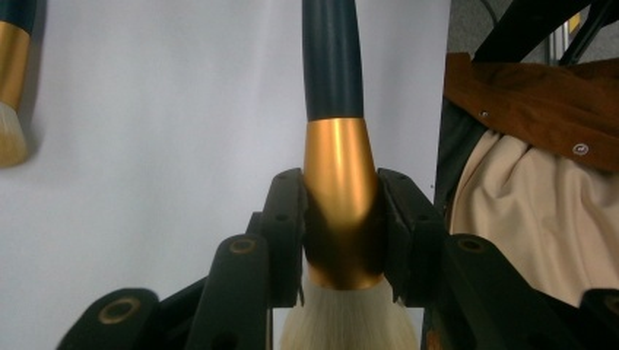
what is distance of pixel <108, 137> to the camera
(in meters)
0.185 meters.
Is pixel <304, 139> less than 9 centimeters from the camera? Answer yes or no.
No.
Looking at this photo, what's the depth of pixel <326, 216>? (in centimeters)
7.6 centimeters.
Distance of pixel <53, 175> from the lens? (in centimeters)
17.5 centimeters.
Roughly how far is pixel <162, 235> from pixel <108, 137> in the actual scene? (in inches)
2.6 inches.
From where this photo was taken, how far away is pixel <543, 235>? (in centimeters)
26.8 centimeters.
